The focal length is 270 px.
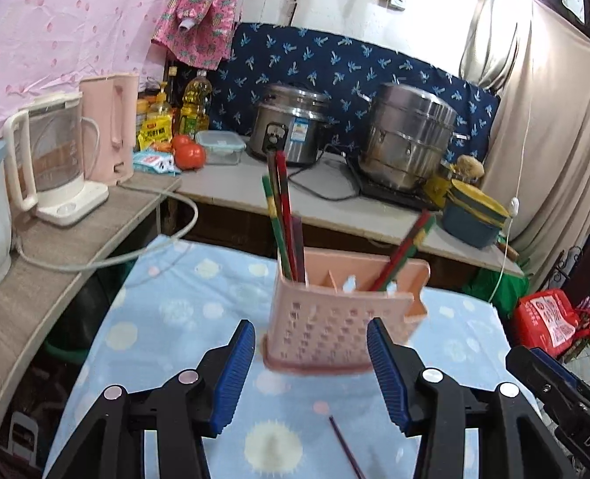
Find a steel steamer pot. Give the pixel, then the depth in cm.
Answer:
(411, 139), 68.8 cm

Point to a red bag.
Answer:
[547, 320]

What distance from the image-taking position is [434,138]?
69.3 centimetres

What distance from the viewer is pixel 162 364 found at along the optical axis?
10.89 inches

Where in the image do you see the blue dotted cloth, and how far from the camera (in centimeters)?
(168, 320), 33.4 centimeters

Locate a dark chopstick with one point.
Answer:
(360, 474)

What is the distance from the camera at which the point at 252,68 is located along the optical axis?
0.94 meters

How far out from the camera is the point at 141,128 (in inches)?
26.55

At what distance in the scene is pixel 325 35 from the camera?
83.9 cm

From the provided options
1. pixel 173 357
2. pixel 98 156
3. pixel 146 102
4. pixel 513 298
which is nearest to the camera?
pixel 173 357

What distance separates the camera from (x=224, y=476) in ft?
0.60

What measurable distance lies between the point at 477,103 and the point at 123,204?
130.4cm

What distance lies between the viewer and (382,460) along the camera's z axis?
216mm

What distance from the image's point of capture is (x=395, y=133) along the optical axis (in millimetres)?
701

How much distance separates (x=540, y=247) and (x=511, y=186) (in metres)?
0.38

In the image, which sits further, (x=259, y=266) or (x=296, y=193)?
(x=296, y=193)

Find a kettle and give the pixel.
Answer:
(54, 157)

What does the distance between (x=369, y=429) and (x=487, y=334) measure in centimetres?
34.7

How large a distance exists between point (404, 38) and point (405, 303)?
47.94 inches

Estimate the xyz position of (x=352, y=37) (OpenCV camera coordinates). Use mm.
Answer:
(234, -886, 920)

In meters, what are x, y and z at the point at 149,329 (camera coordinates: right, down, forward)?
(-0.198, 0.118, 0.313)

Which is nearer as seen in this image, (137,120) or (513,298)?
(137,120)

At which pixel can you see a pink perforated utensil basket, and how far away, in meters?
(336, 315), 0.257 meters
